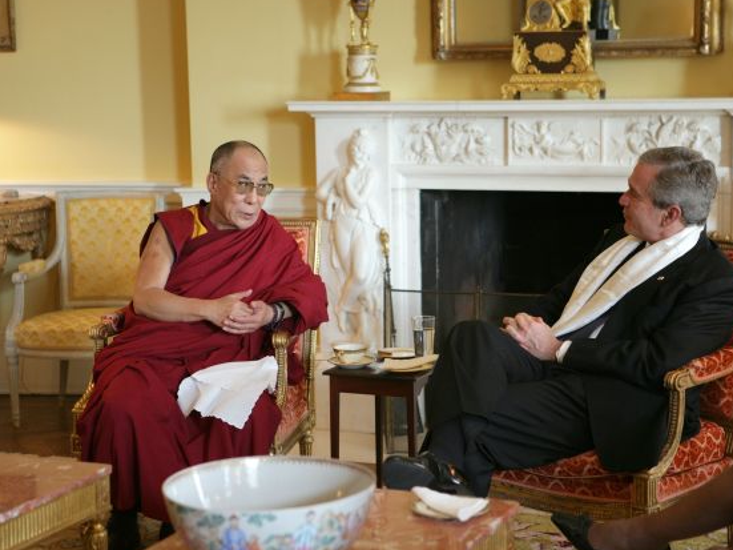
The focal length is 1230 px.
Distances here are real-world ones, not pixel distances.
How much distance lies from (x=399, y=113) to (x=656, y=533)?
2.75 metres

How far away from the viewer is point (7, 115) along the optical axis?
617 cm

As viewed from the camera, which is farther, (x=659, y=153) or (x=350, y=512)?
(x=659, y=153)

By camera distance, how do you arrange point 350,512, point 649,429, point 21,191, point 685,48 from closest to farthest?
1. point 350,512
2. point 649,429
3. point 685,48
4. point 21,191

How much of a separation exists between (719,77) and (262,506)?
127 inches

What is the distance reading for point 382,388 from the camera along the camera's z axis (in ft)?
13.2

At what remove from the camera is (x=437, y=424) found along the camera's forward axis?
3442 millimetres

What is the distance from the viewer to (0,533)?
2.62 meters

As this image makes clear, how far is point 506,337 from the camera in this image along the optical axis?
3.62 m

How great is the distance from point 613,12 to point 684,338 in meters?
2.03

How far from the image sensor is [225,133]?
222 inches

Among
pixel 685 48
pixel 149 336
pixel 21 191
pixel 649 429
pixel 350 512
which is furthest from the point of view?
pixel 21 191

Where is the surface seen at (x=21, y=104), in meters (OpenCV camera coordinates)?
(-1.73, -0.85, 6.16)

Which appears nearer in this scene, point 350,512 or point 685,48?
point 350,512

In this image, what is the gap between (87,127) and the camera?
6.11 meters

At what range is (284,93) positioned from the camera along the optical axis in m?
5.53

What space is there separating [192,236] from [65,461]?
125 cm

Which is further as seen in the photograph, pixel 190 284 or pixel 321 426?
pixel 321 426

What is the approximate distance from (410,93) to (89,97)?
173cm

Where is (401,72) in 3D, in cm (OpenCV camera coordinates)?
(15, -88, 536)

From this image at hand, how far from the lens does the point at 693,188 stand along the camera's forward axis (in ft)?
11.6

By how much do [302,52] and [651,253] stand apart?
2370 millimetres

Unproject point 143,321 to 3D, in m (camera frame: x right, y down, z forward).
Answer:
(-0.73, 0.15, 4.00)
